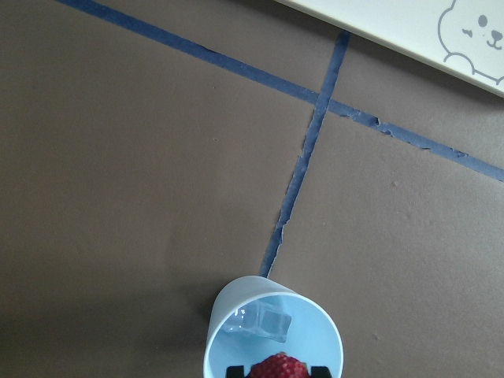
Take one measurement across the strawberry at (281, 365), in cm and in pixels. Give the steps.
True span ~ 2.3 cm
Edge pixels: (253, 365), (305, 365)
Apparent span = 305 - 253 = 52 px
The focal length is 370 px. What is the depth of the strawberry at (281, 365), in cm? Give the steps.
Depth = focal length * true span / apparent span = 370 * 2.3 / 52 = 16.4 cm
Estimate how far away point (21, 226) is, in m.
0.251
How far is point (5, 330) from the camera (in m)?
0.250
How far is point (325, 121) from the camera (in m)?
0.289
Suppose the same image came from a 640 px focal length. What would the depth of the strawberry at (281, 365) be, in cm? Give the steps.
Depth = focal length * true span / apparent span = 640 * 2.3 / 52 = 28.3 cm
